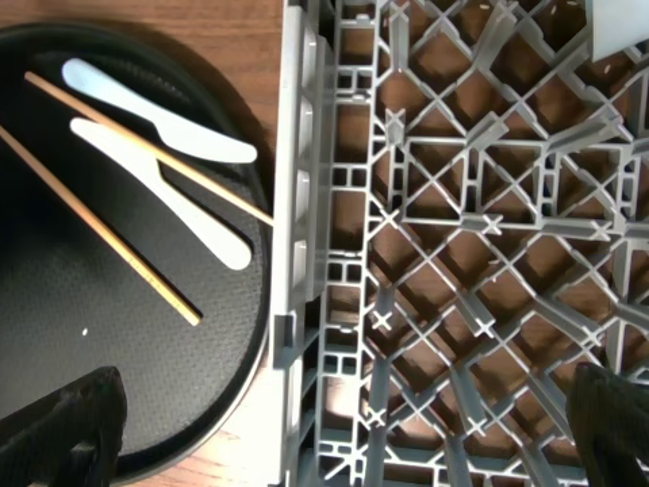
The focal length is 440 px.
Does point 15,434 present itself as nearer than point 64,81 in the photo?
Yes

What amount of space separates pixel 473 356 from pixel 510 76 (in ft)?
0.64

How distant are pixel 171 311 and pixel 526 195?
278 mm

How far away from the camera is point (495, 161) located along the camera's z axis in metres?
0.30

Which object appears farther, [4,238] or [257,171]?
[4,238]

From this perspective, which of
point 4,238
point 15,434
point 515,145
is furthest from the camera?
point 4,238

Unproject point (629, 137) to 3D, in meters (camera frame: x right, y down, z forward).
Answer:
(0.199, -0.069, 0.274)

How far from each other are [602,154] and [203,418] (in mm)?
350

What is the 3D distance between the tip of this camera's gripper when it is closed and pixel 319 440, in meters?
0.26

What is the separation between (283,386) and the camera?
24.1cm

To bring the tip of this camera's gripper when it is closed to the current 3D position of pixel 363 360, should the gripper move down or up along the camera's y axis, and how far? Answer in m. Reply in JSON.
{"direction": "down", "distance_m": 0.052}

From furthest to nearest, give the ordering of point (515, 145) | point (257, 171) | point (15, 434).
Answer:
point (257, 171)
point (515, 145)
point (15, 434)

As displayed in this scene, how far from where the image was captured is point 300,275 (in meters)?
0.26

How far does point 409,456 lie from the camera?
32.3cm

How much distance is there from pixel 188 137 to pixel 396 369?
0.23 meters

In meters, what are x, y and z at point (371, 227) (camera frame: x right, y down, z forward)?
(0.034, -0.011, 0.318)

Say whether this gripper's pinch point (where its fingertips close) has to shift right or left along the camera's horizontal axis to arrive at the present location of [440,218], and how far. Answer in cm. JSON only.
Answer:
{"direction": "right", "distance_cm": 7.8}

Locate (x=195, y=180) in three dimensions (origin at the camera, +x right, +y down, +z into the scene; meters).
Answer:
(-0.098, -0.048, 0.338)

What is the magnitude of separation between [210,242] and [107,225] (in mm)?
88

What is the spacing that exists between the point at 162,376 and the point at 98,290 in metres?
0.09

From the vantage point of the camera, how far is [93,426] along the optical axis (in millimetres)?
85

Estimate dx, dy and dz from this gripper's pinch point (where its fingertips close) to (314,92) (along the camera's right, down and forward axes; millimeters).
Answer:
(-10, -125, 169)

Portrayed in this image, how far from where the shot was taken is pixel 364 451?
0.32 m

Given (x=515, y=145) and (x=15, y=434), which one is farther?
(x=515, y=145)

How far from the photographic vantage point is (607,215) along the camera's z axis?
11.22 inches

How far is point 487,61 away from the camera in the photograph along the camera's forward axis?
0.27 metres

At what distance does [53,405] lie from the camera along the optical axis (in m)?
0.08
